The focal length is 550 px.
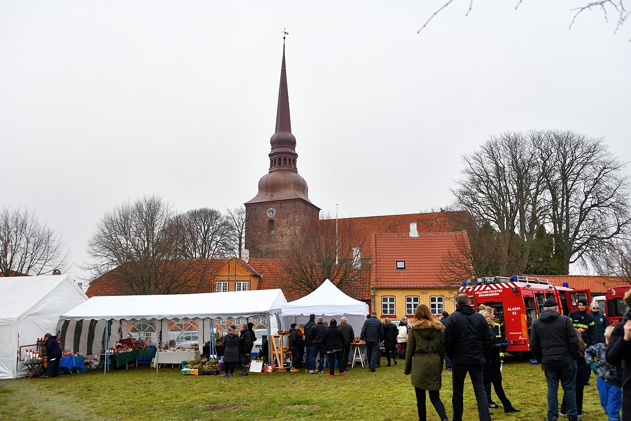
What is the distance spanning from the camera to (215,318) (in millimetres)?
16796

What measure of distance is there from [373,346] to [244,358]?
3.77 metres

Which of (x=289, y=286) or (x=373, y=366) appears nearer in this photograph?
(x=373, y=366)

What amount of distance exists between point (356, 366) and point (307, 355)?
6.08 feet

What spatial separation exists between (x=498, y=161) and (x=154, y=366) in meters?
24.5

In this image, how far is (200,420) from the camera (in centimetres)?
861

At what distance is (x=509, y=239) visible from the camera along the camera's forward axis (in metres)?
31.0

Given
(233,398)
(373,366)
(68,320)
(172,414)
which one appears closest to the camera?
(172,414)

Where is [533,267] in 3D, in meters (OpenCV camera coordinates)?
(13.36, 3.51, 33.28)

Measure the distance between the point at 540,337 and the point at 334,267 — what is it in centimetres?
2315

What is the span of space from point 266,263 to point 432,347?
115 ft

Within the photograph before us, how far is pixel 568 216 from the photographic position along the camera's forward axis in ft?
110

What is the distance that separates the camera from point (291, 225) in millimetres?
53754

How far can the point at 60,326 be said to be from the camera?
17766 mm

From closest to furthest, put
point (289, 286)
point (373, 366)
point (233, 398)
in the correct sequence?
point (233, 398) < point (373, 366) < point (289, 286)

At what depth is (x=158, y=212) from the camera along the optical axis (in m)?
35.8

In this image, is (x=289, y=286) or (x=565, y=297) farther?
(x=289, y=286)

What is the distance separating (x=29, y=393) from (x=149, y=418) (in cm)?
539

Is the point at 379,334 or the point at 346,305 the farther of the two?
the point at 346,305

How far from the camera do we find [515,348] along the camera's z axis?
1495cm

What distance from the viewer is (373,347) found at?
15230 mm

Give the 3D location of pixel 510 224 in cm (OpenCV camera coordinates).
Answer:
(1166, 84, 3255)

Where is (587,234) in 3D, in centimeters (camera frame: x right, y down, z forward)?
(1638, 144, 3272)
